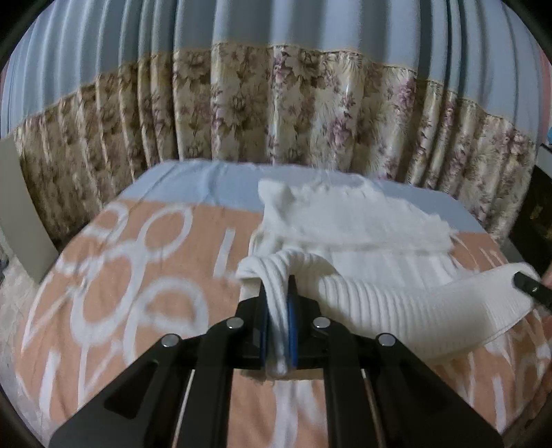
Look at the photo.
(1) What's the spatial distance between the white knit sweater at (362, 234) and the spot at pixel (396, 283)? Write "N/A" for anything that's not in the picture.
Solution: 10.6 cm
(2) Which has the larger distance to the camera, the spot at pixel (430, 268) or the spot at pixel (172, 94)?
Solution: the spot at pixel (172, 94)
